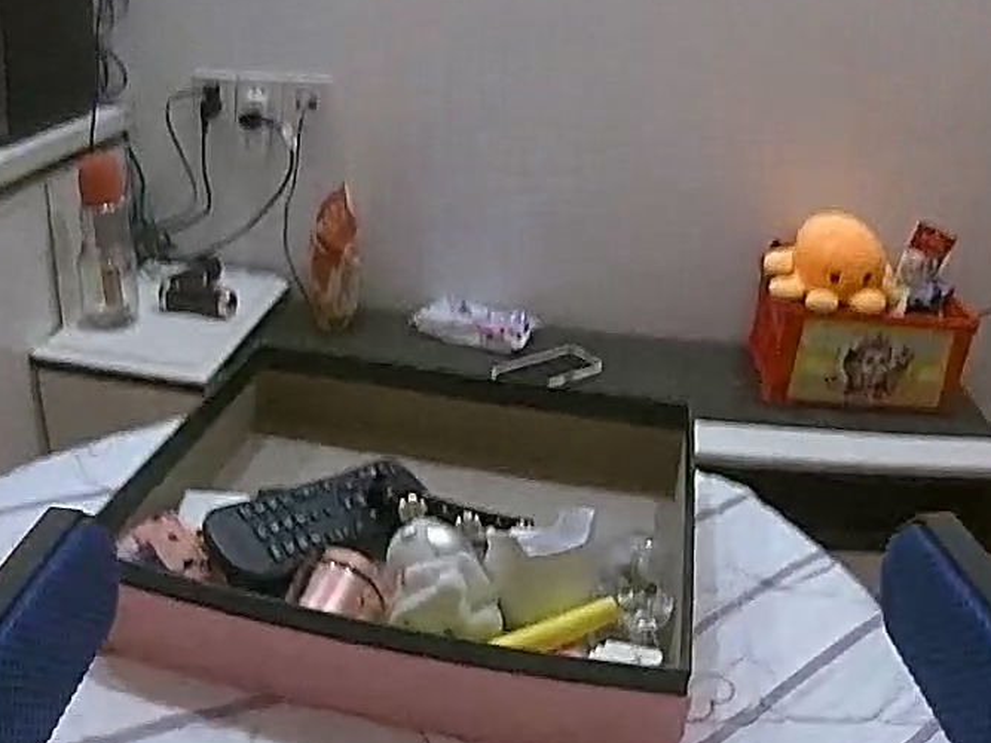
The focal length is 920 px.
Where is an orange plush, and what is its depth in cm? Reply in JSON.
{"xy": [837, 257], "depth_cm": 127.1}
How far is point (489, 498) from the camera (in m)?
0.533
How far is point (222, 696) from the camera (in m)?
0.367
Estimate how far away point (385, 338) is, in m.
1.475
